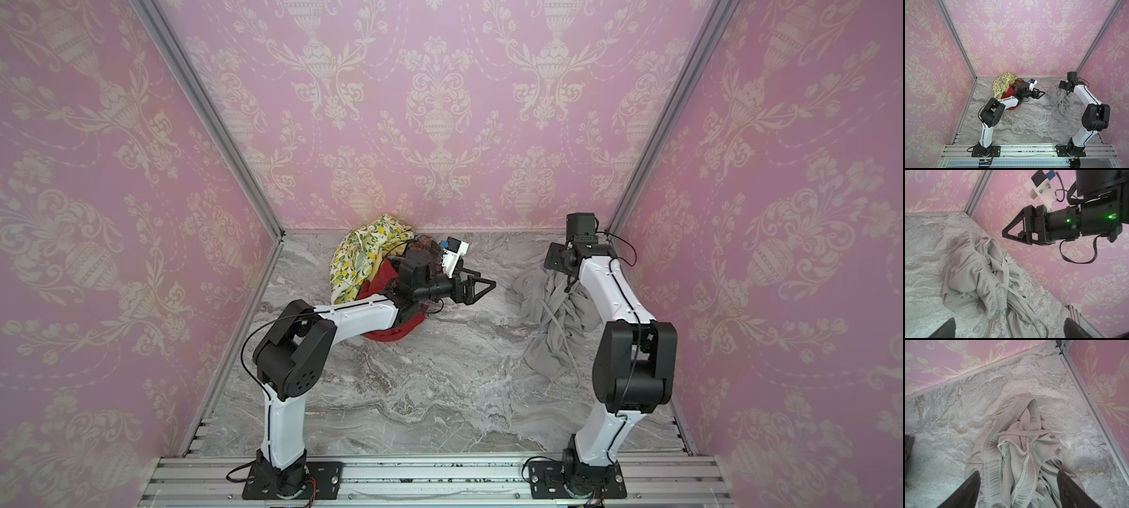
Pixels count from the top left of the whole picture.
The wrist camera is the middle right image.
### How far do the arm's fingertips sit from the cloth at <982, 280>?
I estimate 0.180 meters.

